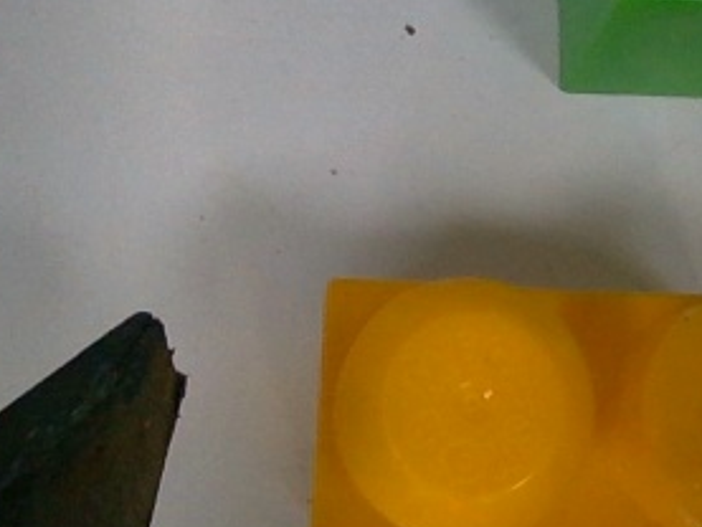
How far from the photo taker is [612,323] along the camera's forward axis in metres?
0.116

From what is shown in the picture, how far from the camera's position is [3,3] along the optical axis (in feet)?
0.556

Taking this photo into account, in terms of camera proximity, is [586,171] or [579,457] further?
[586,171]

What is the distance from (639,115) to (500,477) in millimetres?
89

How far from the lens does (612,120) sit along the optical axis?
0.545ft

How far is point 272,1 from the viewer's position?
0.558 feet

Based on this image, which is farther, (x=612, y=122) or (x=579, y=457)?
(x=612, y=122)

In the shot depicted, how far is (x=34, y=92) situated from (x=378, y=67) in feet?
0.179

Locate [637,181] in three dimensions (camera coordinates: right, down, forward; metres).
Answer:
(0.048, -0.014, 0.164)

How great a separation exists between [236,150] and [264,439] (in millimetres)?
45

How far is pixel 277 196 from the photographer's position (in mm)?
162

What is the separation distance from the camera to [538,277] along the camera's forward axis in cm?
16.0

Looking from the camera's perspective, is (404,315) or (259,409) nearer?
(404,315)

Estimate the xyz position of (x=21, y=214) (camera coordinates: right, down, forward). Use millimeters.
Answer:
(-49, -8, 161)

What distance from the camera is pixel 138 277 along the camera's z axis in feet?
0.523

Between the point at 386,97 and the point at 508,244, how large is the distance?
0.103 ft

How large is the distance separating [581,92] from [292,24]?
0.050m

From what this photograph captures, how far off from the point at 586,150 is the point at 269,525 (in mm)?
76

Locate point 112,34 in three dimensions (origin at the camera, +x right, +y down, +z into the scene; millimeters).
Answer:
(-38, -38, 168)

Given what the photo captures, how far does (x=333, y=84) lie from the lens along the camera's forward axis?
0.547ft

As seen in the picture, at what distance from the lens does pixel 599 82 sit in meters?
0.162
